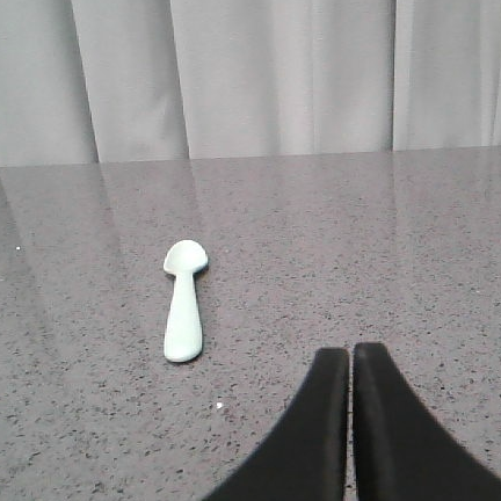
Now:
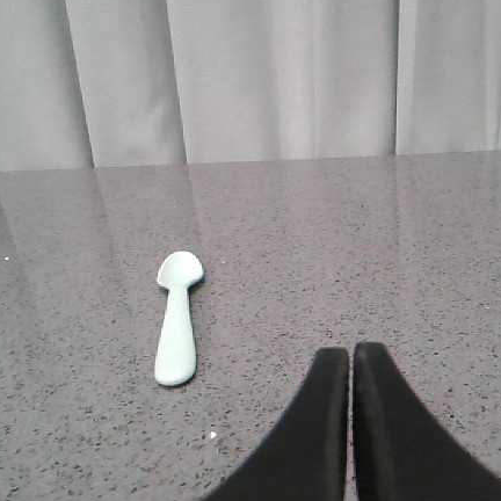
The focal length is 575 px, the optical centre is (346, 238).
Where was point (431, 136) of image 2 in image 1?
[428, 132]
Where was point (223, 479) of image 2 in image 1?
[229, 443]
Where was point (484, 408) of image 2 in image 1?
[472, 381]
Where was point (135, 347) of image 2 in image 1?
[144, 328]
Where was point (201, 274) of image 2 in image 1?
[205, 261]
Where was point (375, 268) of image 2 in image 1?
[372, 256]
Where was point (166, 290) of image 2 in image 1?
[173, 276]
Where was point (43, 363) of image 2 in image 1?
[57, 343]
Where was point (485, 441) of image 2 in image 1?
[473, 409]
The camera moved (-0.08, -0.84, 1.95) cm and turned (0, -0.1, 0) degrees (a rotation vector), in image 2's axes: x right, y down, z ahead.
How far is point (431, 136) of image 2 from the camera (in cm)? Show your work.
Match in image 1: (428, 132)
Lens distortion: small
With the camera's turn undone = (428, 132) rotated by (0, 0.1, 0) degrees = (429, 132)
Shift in y = 132 − 136 = -4 px, too small to triangulate
Depth ≈ 74.7 cm
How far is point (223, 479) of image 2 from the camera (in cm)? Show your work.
Match in image 1: (229, 443)
Lens distortion: small
With the camera's turn undone = (229, 443) rotated by (0, 0.1, 0) degrees = (230, 443)
Shift in y = 443 − 479 = -36 px
Pixels from centre = 443 − 238 = 205 px
Depth = (focal length × move down − pixels from centre × move ahead) ÷ shift = (575 × (-0.84) − 205 × 1.95) ÷ (-36) = (-483 − 399.75) ÷ (-36) = -882.75 ÷ (-36) = 24.5 cm
